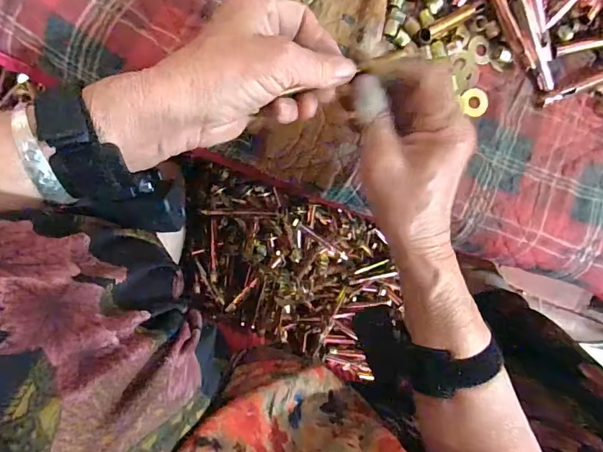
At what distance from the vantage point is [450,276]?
282mm

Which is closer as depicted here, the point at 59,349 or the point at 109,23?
the point at 59,349

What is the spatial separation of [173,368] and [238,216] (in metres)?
0.365

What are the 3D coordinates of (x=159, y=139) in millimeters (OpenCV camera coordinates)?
(-79, -48, 228)

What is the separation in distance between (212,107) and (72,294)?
126mm

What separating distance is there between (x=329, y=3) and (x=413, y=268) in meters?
0.229

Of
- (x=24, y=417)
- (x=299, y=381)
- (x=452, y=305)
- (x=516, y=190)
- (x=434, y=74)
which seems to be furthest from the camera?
(x=516, y=190)

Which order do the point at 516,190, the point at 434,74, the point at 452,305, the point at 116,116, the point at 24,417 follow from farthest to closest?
the point at 516,190, the point at 452,305, the point at 434,74, the point at 116,116, the point at 24,417

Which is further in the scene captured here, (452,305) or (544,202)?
(544,202)

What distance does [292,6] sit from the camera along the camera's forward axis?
25.8 cm

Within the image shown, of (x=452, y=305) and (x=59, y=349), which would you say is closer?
(x=59, y=349)

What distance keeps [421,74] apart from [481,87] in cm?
15.3

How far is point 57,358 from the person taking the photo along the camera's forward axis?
121 millimetres

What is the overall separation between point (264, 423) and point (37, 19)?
1.086 ft

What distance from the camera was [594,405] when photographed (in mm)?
409

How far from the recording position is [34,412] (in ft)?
0.360

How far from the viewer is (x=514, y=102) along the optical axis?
37.7cm

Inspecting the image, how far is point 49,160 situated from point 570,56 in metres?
0.425

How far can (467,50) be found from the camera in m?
0.366

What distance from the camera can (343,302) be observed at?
67.1 cm

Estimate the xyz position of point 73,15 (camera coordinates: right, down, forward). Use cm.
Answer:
(-16.9, -15.6, 30.3)

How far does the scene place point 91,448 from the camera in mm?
125

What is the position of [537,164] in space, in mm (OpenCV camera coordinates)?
(216, -57, 385)
